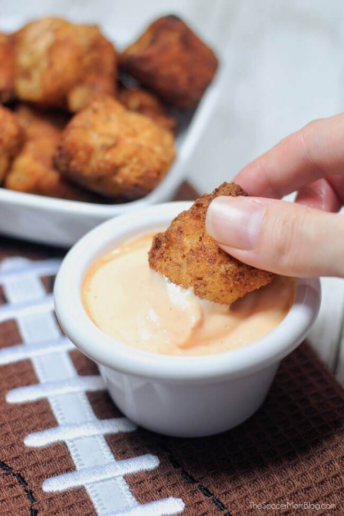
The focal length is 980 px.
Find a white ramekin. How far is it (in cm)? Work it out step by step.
Pixel: (174, 376)
Opposite edges: (58, 274), (261, 401)
Span in the image = √((261 - 58)² + (401 - 274)²) = 239 px
Actual span ≈ 6.6 cm
Distance from the camera = focal length × actual span / span in the image = 980 × 6.6 / 239 = 27.1 cm
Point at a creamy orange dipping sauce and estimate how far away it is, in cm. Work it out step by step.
Pixel: (174, 307)
Opposite edges: (83, 291), (279, 323)
Span in the image = √((279 - 83)² + (323 - 291)²) = 199 px
Actual span ≈ 5.4 cm
Distance from the camera = focal length × actual span / span in the image = 980 × 5.4 / 199 = 26.6 cm
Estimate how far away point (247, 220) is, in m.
0.257
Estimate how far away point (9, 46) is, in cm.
38.2
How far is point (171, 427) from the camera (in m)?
0.276
